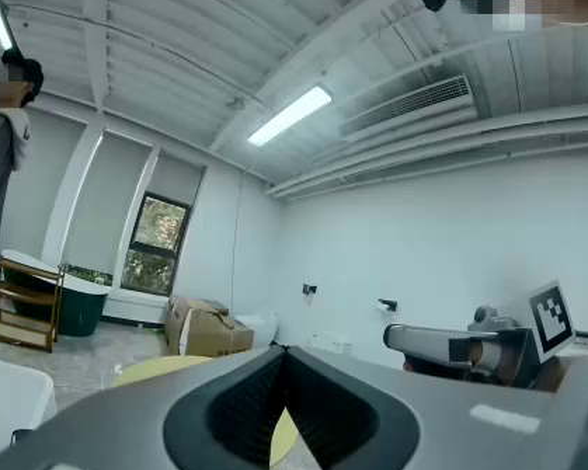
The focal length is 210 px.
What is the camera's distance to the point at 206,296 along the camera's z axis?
297.8 centimetres

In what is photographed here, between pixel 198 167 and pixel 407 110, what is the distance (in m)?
2.952

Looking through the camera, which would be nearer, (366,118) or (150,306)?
(366,118)

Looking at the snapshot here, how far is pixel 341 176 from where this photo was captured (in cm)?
261.0

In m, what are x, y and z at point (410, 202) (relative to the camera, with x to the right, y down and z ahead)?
(1.285, -0.365, 2.188)

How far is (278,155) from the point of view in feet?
10.108

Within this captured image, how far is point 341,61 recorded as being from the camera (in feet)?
4.777

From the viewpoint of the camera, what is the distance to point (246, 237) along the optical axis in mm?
3458

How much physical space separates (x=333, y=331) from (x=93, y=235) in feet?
11.009

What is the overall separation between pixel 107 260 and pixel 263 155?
8.919 feet

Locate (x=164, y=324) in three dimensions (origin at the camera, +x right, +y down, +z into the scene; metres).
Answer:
(-1.700, 1.181, 2.366)

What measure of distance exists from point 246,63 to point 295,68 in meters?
0.538

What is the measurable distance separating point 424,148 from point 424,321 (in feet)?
5.410

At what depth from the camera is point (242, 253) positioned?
11.100 ft

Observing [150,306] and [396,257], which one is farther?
[150,306]

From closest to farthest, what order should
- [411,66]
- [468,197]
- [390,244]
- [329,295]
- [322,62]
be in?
1. [411,66]
2. [322,62]
3. [468,197]
4. [390,244]
5. [329,295]

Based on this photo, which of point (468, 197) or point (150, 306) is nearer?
point (468, 197)

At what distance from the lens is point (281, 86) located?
181.9 cm

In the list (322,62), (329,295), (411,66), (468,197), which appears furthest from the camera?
(329,295)

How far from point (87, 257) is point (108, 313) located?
802 millimetres

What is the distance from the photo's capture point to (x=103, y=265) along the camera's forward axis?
2205 millimetres

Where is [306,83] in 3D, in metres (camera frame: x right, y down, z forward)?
(0.131, -1.413, 1.752)

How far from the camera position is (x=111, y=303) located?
2127mm
